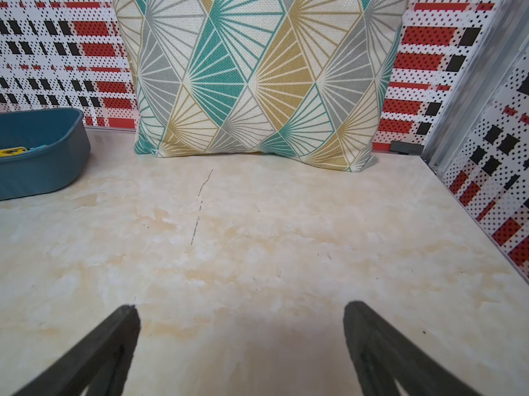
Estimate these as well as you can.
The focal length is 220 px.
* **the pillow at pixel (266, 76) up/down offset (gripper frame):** up 9 cm
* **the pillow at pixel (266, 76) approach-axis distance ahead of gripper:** 23 cm
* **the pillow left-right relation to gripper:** right
